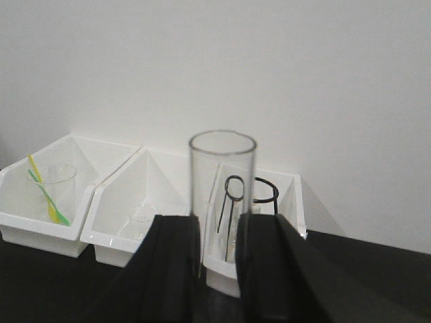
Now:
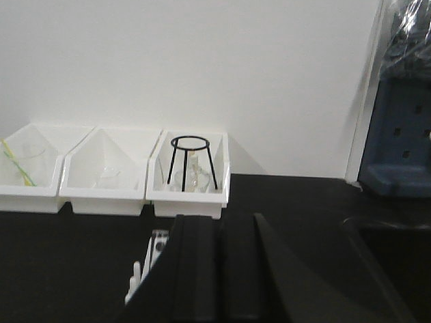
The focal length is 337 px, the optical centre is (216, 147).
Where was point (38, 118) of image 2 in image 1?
[79, 130]
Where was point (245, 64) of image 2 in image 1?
[339, 92]
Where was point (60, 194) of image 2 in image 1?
[81, 239]
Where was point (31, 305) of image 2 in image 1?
out of view
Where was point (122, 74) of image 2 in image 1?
[179, 89]
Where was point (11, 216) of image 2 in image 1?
[24, 253]
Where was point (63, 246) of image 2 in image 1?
[72, 314]
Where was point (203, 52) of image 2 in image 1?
[284, 72]
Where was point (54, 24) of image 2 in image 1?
[108, 23]
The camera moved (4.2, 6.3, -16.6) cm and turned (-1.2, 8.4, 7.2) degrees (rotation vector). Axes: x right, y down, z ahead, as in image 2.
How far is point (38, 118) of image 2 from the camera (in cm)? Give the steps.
Match in image 1: (79, 130)
Lens distortion: small
With the camera's turn undone = (79, 130) rotated by (1.2, -8.4, -7.2) degrees = (16, 143)
Parallax in y = 143 - 118 = 25 px
Pixels from centre = 143 - 147 = -4 px
Depth = (focal length * move down - pixels from centre * move ahead) / parallax = (337 * 6.3 - (-4) * (-16.6)) / 25 = (2123.1 - 66.4) / 25 = 2056.7 / 25 = 82.3 cm
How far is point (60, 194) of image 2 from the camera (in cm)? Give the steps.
Match in image 1: (81, 239)
Lens distortion: small
With the camera's turn undone = (81, 239) rotated by (1.2, -8.4, -7.2) degrees = (34, 258)
Parallax in y = 258 - 194 = 64 px
Pixels from centre = 258 - 147 = 111 px
Depth = (focal length * move down - pixels from centre * move ahead) / parallax = (337 * 6.3 - 111 * (-16.6)) / 64 = (2123.1 - (-1842.6)) / 64 = 3965.7 / 64 = 62.0 cm
